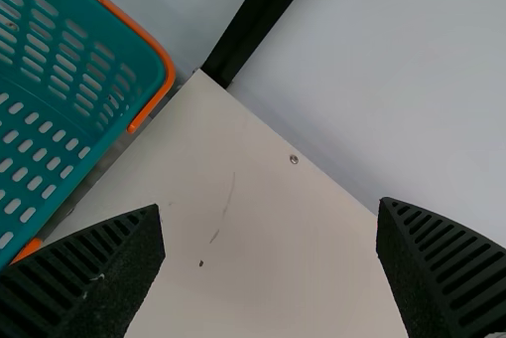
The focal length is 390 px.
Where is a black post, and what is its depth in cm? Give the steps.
Position in the image: (254, 27)
Endpoints: (236, 13), (265, 35)
Apparent size = sqrt((265 - 236)^2 + (35 - 13)^2) = 36 px
True size: about 4.0 cm
Distance = focal length * true size / apparent size = 390 * 4.0 / 36 = 43.3 cm
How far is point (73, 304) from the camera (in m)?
0.085
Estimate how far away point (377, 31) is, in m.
0.448
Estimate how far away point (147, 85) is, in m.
0.410
